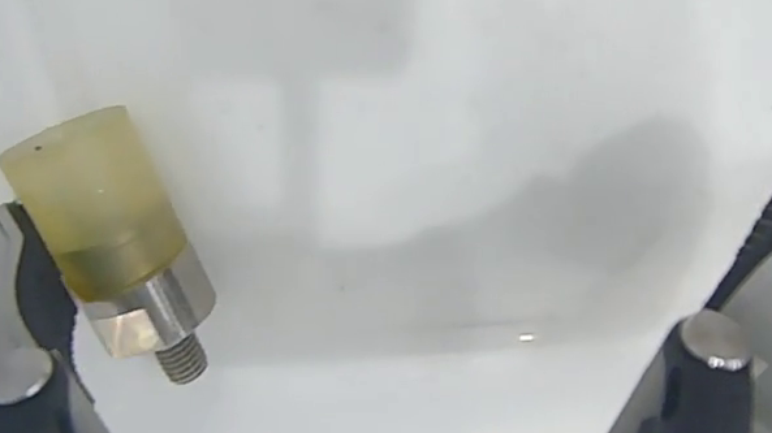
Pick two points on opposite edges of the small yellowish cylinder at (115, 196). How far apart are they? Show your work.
Real span ≈ 2.4 cm
Opposite edges: (40, 234), (158, 175)
Span in the image = √((158 - 40)² + (234 - 175)²) = 132 px
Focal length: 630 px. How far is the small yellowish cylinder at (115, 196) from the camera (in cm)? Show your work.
Depth = focal length · real span / span in the image = 630 · 2.4 / 132 = 11.5 cm
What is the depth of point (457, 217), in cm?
13.9
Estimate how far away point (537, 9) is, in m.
0.121
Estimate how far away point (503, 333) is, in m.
0.152
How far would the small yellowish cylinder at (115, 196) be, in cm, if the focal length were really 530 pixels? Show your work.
Depth = focal length · real span / span in the image = 530 · 2.4 / 132 = 9.6 cm
